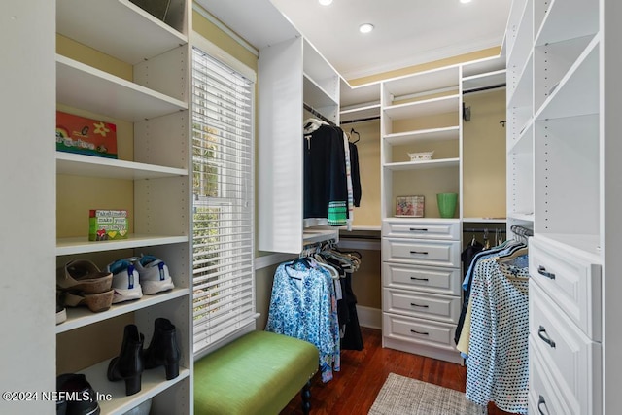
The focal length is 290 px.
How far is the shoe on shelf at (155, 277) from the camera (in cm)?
116.5
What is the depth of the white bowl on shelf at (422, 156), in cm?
274.7
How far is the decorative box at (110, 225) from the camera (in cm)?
106.0
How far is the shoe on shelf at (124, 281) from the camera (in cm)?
106.9
